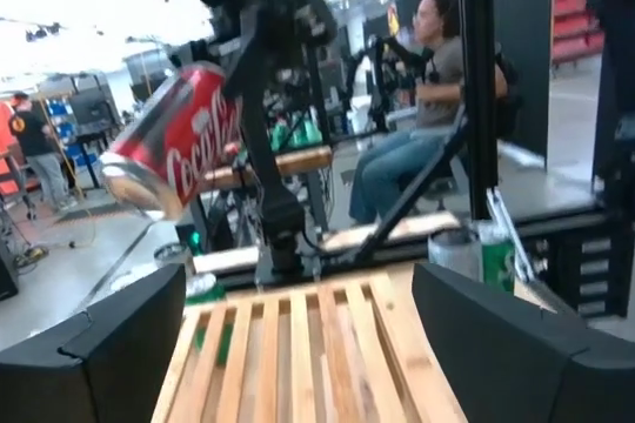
**Question:** If someone who confuses left with right were asked to point at the object on the left here, which would they point at, the green can near [496, 244] or the red aluminium cola can near [167, 148]?
**Answer:** The green can.

**Question:** If a grayscale depth render shows close things white and distant things black, which would be blacker, the green can near [496, 244] or the red aluminium cola can near [167, 148]?
**Answer:** The green can.

**Question:** Trimming a strip off just one side edge, which side, left or right, would you crop to cut out the green can near [496, 244] but keep the red aluminium cola can near [167, 148]?
**Answer:** Right.

**Question:** In a camera coordinate system whose z axis points into the scene, would the green can near [496, 244] sit at a lower z than the red aluminium cola can near [167, 148]?
**Answer:** No.

**Question:** Using top-left origin pixel coordinates, which of the red aluminium cola can near [167, 148] or the green can near [496, 244] has the maximum vertical coordinate?
**Answer:** The green can.

